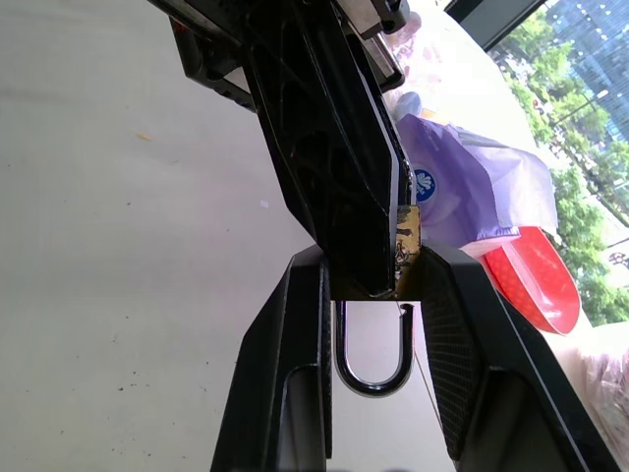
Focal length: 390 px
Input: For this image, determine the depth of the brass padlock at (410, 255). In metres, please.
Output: 0.088m
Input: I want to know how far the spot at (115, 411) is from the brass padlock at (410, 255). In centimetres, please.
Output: 12.1cm
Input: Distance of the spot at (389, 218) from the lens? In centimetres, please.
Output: 8.2cm
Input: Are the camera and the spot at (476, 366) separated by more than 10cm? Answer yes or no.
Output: no
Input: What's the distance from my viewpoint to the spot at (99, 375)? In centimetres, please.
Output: 14.1cm
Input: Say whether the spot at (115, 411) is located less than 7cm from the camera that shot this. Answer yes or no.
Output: no
